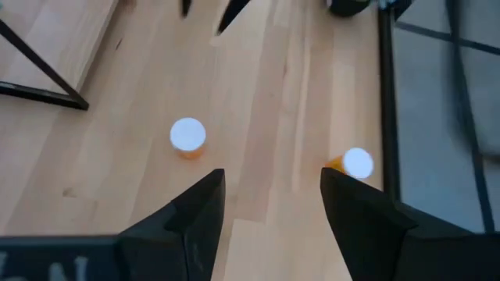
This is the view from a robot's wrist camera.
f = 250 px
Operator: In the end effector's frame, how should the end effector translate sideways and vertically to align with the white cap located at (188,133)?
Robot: 0.09 m to the left, 0.05 m down
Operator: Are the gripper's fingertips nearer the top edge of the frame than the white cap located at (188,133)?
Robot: no
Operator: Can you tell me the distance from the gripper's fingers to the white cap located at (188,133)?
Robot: 0.24 m
